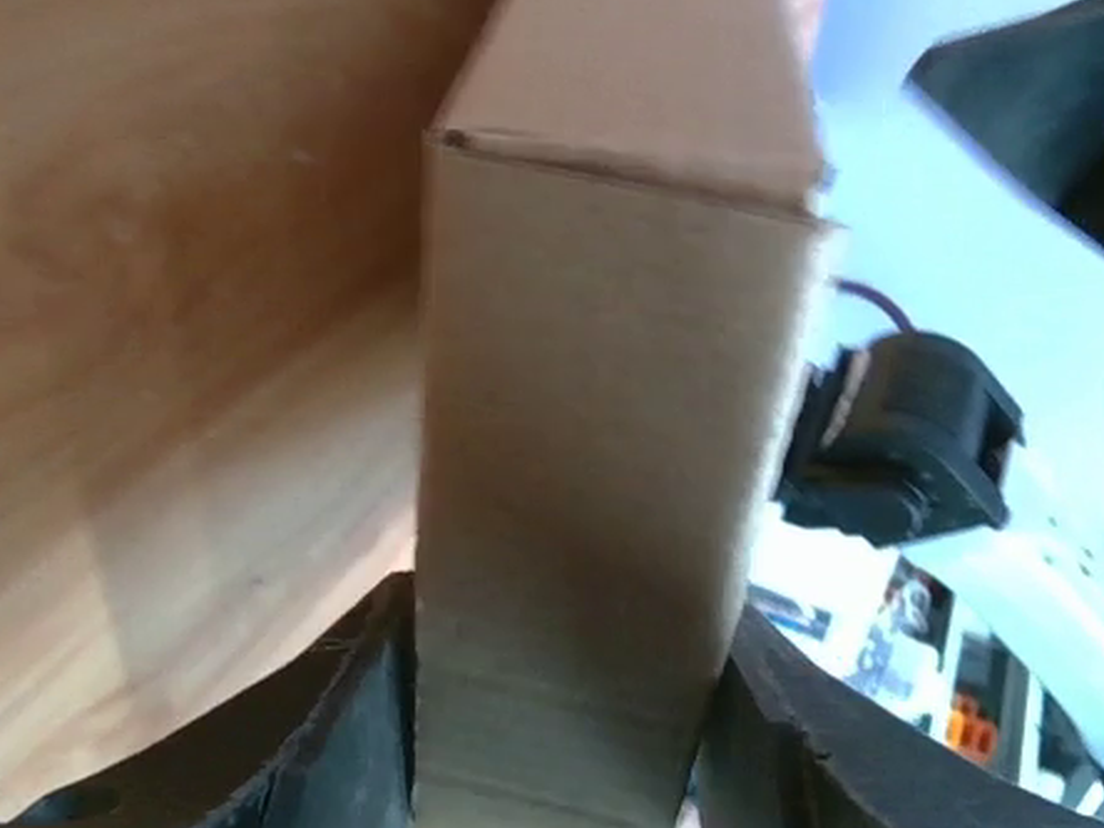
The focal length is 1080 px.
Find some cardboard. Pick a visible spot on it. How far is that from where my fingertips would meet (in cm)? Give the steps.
Where the fingertips would meet: at (553, 594), depth ≈ 14.9 cm
Cardboard: at (627, 234), depth ≈ 8.3 cm
Forward = object depth − fingertip depth = 8.3 − 14.9 = -6.6 cm
Right of the fingertips ≈ 0.6 cm
Down from the fingertips ≈ -3.5 cm
Total distance = √(forward² + right² + down²) = √((-6.6)² + 0.6² + (-3.5)²) = 7.5 cm
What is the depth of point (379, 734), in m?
0.118
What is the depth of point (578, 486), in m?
0.100
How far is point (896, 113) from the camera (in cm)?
69.8
